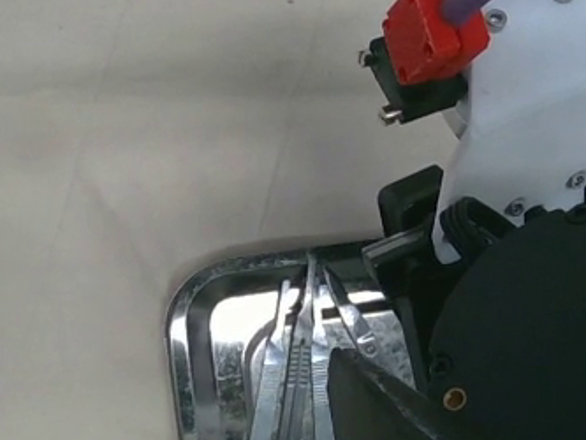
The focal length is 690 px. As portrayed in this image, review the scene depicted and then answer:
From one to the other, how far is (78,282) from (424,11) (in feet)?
0.665

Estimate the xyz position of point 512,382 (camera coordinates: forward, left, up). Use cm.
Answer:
(11.6, -3.5, -2.7)

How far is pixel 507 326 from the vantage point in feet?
0.397

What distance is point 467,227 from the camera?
0.194 m

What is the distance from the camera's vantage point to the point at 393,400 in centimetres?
11.1

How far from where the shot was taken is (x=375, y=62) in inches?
7.78

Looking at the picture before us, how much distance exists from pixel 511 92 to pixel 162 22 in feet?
0.534

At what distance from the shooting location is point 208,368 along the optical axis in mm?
324

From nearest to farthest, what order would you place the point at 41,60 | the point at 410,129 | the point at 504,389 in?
the point at 504,389, the point at 41,60, the point at 410,129

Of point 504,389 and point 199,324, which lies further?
point 199,324

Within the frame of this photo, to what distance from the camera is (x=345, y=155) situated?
31.9 centimetres

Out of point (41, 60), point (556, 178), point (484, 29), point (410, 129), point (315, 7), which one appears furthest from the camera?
point (410, 129)

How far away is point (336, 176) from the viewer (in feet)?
1.049

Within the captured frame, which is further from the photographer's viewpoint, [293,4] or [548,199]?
[293,4]

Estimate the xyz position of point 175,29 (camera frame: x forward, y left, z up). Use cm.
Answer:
(29.0, 5.0, 8.1)

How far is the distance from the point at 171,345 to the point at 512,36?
0.673 ft

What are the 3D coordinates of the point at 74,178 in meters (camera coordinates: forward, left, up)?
(0.293, 0.096, 0.018)

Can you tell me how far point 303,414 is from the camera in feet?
1.114

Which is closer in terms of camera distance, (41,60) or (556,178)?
(556,178)

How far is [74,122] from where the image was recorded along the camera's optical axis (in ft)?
0.945

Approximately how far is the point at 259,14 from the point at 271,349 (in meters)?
0.153

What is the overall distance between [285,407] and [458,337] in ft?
0.732

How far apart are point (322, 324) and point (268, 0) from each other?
0.151m
